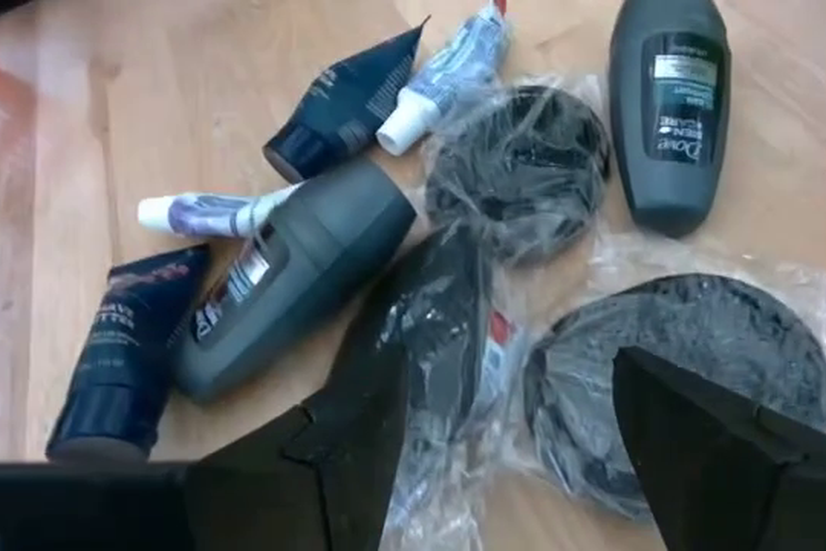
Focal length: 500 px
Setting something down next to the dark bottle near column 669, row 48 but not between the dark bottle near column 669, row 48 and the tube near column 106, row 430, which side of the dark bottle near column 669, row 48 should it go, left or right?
right

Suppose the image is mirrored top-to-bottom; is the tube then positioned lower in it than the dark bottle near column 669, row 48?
no

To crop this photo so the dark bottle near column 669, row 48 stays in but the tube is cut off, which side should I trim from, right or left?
left

